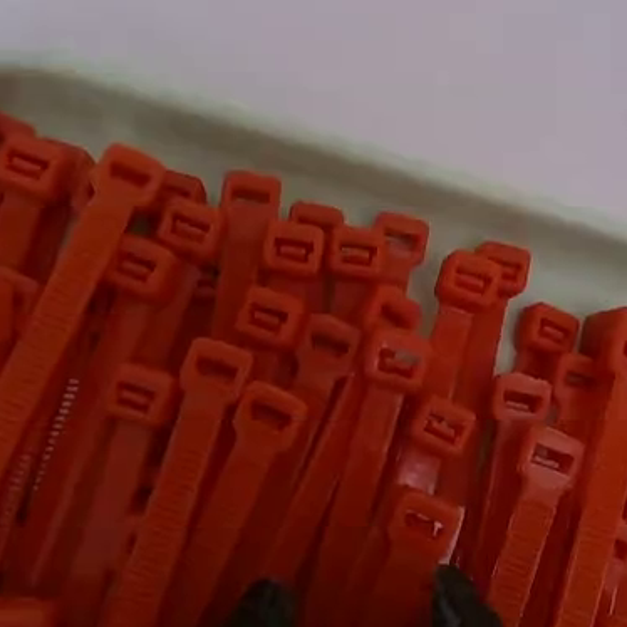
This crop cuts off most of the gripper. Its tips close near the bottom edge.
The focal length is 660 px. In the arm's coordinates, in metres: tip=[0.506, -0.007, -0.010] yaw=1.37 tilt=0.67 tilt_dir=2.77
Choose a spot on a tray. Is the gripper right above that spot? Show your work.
Tray: at (585, 269)
Going straight down, the gripper lands at: (359, 605)
Error right in the picture: about 0.041 m
Error up in the picture: about 0.054 m
Picture right, in the arm's axes = (cos(yaw), sin(yaw)) = (cos(1.37), sin(1.37)) = (0.199, 0.980)
Picture up, in the arm's axes = (-sin(yaw), cos(yaw)) = (-0.980, 0.199)
Move = error right * picture right + error up * picture up = 0.041 * (0.199, 0.980) + 0.054 * (-0.980, 0.199) = (-0.045, 0.051) m
Target = tip + move = (0.506, -0.007) + (-0.045, 0.051) = (0.461, 0.044) m
Length of the move = sqrt((-0.045)^2 + 0.051^2) = 0.068 m
Lined up (within 0.02 m)? 0.068 >= 0.02, so no
